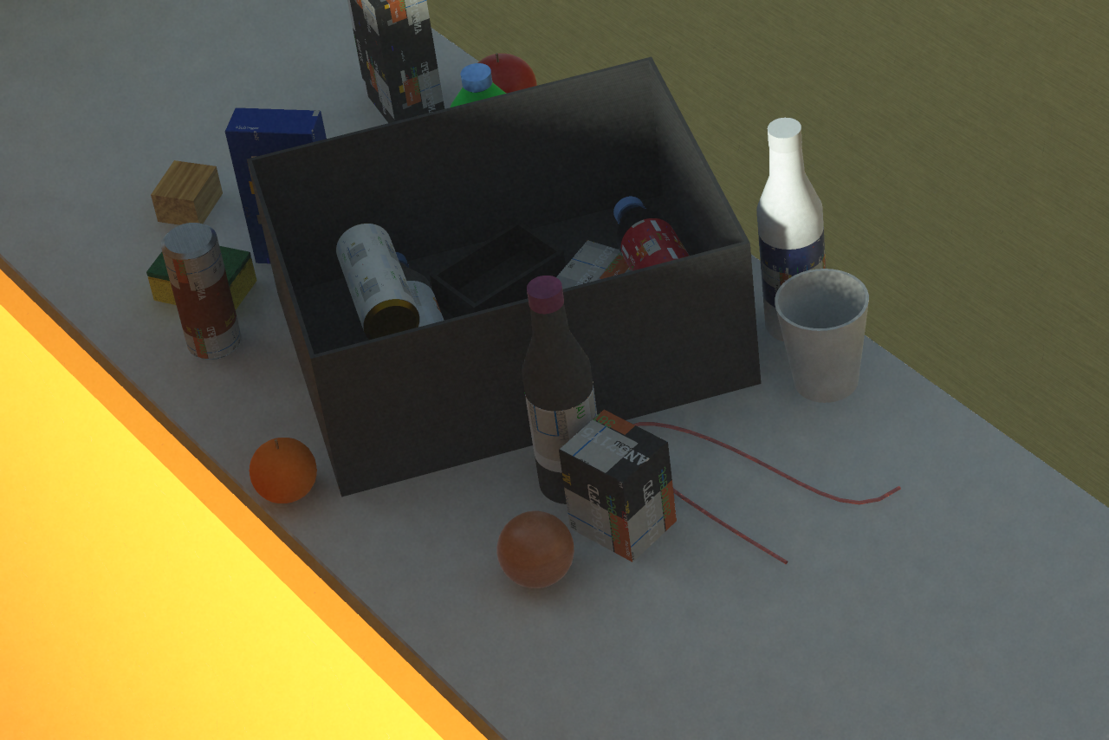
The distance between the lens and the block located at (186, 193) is 9.2 ft.
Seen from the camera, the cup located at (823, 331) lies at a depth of 8.1 ft.
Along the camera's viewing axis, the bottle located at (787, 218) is 8.2 ft out.
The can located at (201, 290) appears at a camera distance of 8.6 ft.
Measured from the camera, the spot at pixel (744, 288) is 8.2 ft away.
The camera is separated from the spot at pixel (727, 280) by 8.1 ft.
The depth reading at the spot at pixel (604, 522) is 7.9 ft.
